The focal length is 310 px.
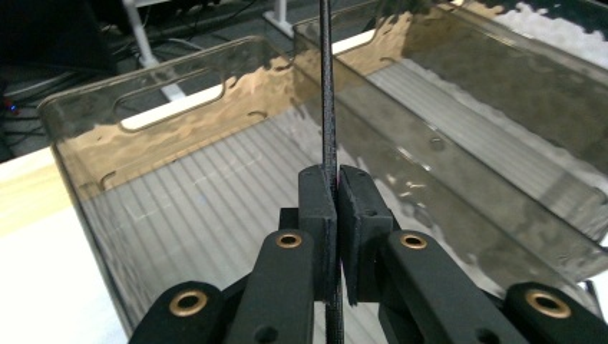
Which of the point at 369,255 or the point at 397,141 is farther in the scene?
the point at 397,141

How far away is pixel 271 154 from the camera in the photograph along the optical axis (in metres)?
0.265

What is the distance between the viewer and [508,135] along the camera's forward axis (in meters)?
0.302

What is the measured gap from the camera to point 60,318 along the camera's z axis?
180 millimetres

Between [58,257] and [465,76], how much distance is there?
0.377m

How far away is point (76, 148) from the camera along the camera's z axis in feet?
0.690

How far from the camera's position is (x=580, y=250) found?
152 millimetres

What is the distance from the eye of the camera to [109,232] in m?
0.185

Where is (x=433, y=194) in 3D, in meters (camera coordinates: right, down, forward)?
(0.072, 0.012, 0.172)

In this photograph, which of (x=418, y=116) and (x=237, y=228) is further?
(x=237, y=228)

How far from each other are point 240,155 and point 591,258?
0.230m

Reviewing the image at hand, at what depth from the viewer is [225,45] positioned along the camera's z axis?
0.767 feet

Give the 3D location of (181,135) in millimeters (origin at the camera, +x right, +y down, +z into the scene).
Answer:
(-102, -30, 258)

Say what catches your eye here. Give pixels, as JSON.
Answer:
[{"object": "thin black chopstick", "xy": [329, 108]}]

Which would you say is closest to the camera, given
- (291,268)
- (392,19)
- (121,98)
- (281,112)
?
(291,268)

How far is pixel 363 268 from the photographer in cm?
7.9

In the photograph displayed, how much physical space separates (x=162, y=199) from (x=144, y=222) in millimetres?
21

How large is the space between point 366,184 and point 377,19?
0.288 m
